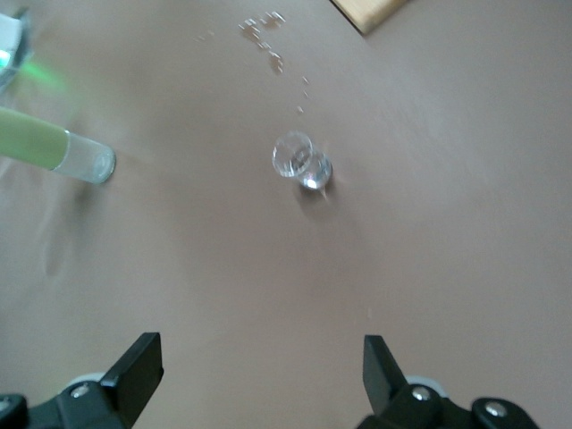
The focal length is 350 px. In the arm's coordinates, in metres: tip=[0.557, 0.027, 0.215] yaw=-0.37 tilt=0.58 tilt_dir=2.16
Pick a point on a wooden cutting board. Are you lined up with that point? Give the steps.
Wooden cutting board: pixel (366, 13)
Going straight down, the gripper lands at: (377, 311)
Error right in the image ≈ 0.012 m, after correcting for the viewing angle (in raw pixels, the point is left of the landing spot)
Error up in the image ≈ 0.339 m
Image right, in the arm's axes = (cos(yaw), sin(yaw)) = (cos(-0.37), sin(-0.37)) = (0.932, -0.362)
Image up, in the arm's axes = (-sin(yaw), cos(yaw)) = (0.362, 0.932)
Move = error right × image right + error up × image up = 0.012 × (0.932, -0.362) + 0.339 × (0.362, 0.932) = (0.134, 0.312) m
Target = tip + move = (0.557, 0.027) + (0.134, 0.312) = (0.691, 0.339) m
Distance to move = √(0.134² + 0.312²) = 0.340 m
Lined up (within 0.02 m)? 0.340 ≥ 0.02, so no
